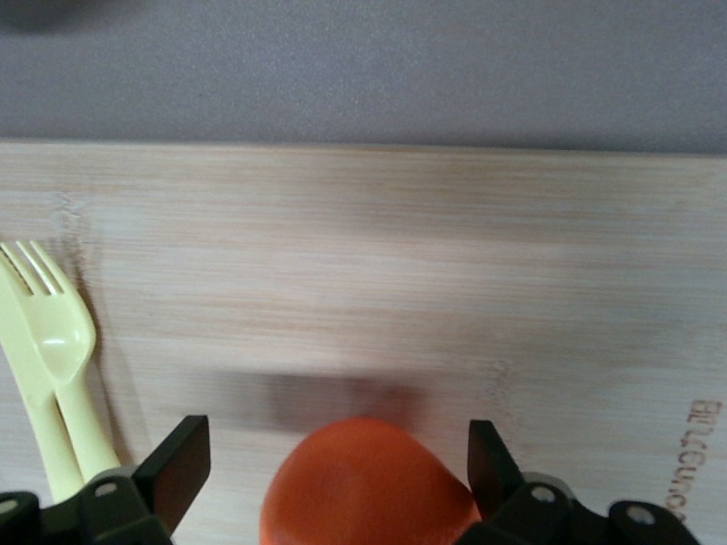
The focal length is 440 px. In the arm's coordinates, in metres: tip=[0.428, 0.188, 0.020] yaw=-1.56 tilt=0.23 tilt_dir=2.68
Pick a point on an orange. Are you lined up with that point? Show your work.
Orange: at (364, 488)
Spot straight below the gripper: (339, 443)
Error right in the picture ≈ 0.013 m
Error up in the picture ≈ 0.011 m (measured in the arm's xy plane; from this camera angle, the point appears below the landing spot)
Picture right, in the arm's axes = (cos(yaw), sin(yaw)) = (cos(-1.56), sin(-1.56)) = (0.011, -1.000)
Picture up, in the arm's axes = (-sin(yaw), cos(yaw)) = (1.000, 0.011)
Move = error right × picture right + error up × picture up = 0.013 × (0.011, -1.000) + 0.011 × (1.000, 0.011) = (0.011, -0.013) m
Target = tip + move = (0.428, 0.188) + (0.011, -0.013) = (0.439, 0.175) m
Distance to move = √(0.011² + (-0.013)²) = 0.017 m
Lined up (within 0.02 m)? 0.017 < 0.02, so yes
